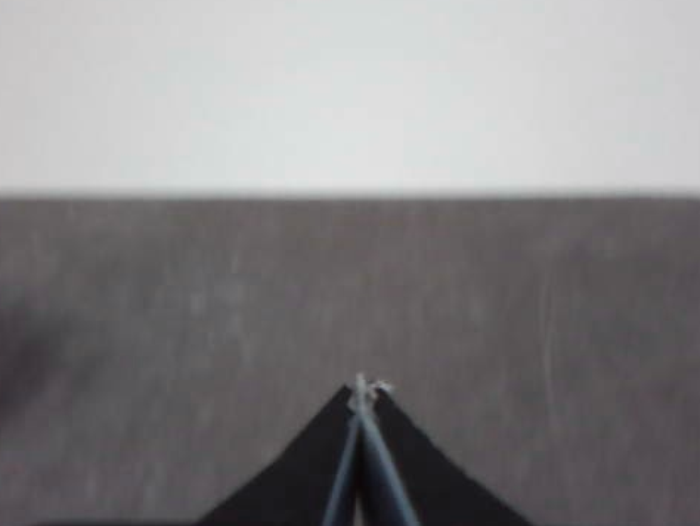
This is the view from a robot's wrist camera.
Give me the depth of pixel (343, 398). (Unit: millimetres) About 121 millimetres.
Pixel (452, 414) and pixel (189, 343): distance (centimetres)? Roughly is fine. About 20 centimetres.
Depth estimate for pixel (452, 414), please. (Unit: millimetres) About 410 millimetres.
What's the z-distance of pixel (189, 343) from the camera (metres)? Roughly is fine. About 0.49 metres.
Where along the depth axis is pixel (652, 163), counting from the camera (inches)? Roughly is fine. About 30 inches.
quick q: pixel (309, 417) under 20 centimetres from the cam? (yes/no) No.
